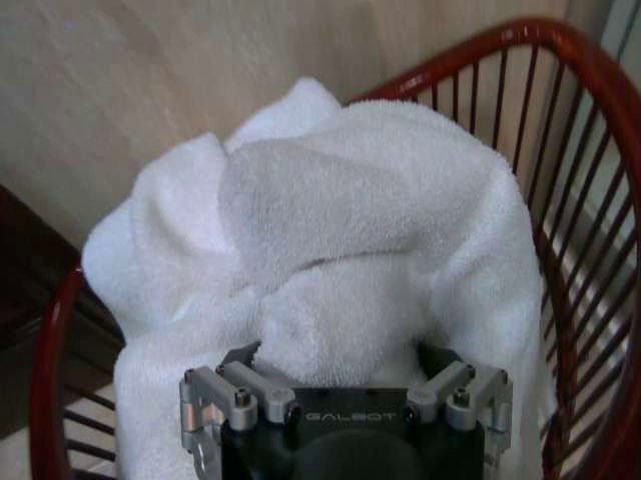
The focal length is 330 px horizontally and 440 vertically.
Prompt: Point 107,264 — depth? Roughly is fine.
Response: ~245 mm

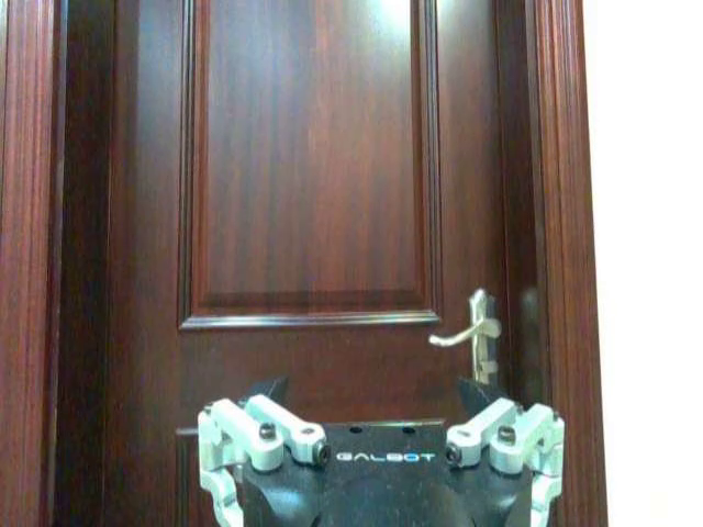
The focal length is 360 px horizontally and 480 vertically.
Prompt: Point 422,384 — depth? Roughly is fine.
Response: ~618 mm

